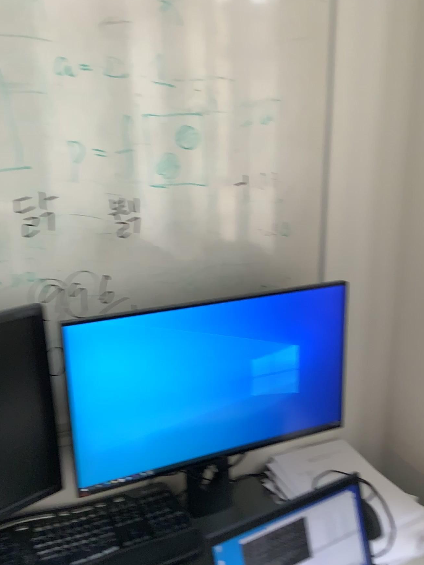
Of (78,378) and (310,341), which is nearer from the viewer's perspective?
(78,378)

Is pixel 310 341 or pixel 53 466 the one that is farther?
pixel 310 341

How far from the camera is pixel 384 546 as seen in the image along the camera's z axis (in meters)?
1.05

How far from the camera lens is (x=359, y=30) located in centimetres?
113

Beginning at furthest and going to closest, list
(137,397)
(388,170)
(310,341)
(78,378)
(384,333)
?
(384,333), (388,170), (310,341), (137,397), (78,378)

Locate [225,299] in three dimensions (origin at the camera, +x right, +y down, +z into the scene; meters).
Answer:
(0.03, 0.04, 1.11)

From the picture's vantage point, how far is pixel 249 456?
1.27m

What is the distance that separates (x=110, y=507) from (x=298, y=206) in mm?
764

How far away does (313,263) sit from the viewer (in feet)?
3.99

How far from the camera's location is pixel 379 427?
1.46 m

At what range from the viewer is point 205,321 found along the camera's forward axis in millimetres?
952

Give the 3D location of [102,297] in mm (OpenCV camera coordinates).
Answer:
(-216, 29, 1026)

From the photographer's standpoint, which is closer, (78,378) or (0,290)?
(78,378)

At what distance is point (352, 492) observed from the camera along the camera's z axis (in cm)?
101

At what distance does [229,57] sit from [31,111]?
0.39 metres

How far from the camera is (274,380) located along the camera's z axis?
1.04m

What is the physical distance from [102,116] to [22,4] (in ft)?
0.70

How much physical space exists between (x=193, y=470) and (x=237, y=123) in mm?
782

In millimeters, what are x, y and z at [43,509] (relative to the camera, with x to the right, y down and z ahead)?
(-347, 471, 1076)

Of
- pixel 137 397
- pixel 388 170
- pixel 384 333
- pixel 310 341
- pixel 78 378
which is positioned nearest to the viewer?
pixel 78 378

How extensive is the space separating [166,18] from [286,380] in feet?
2.38

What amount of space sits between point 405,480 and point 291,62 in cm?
111

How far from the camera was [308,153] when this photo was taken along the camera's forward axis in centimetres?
114
